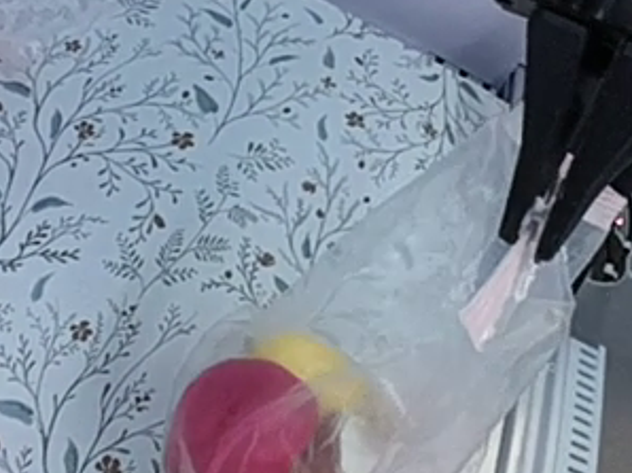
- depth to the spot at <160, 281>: 470 millimetres
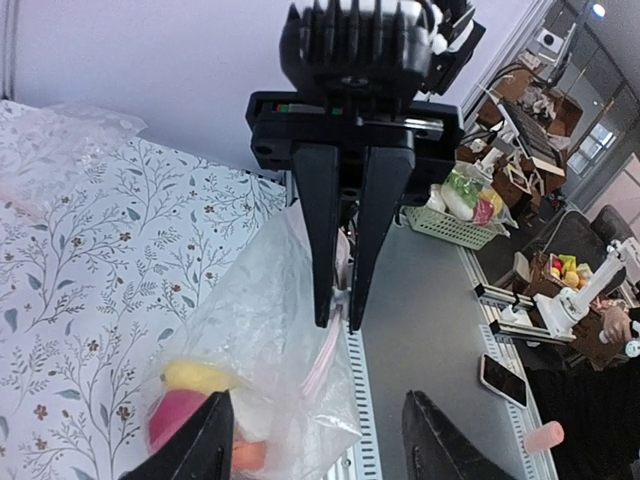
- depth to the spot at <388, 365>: 508 millimetres
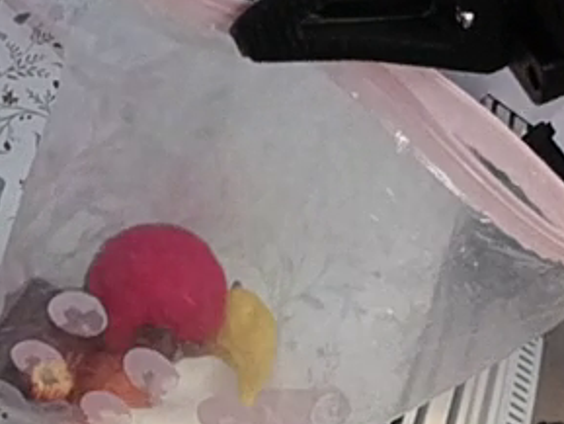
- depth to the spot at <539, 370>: 608 millimetres
